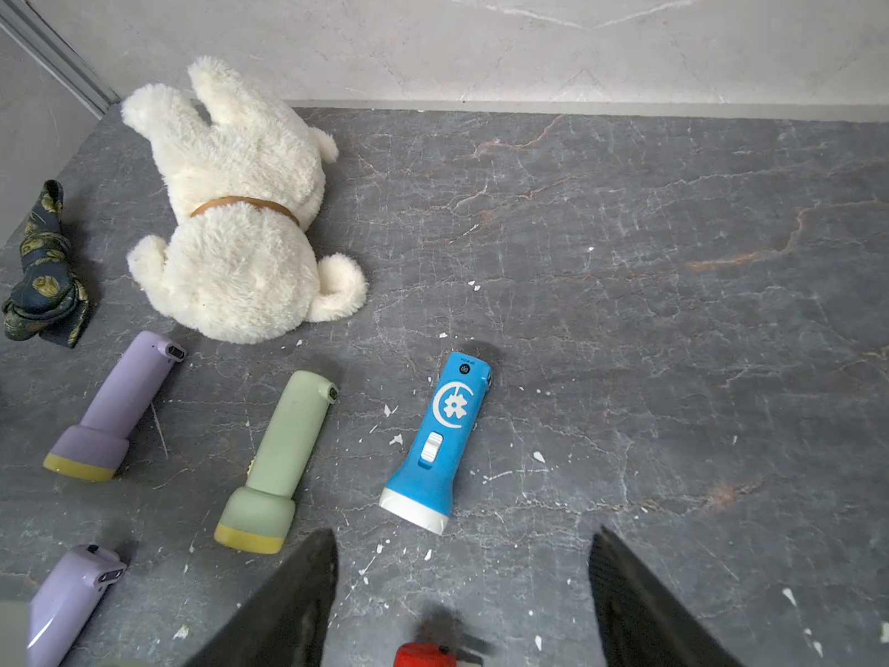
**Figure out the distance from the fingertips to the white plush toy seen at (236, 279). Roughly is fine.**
Approx. 27 centimeters

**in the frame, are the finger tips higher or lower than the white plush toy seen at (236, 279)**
Lower

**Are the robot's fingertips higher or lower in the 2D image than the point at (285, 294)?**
Lower

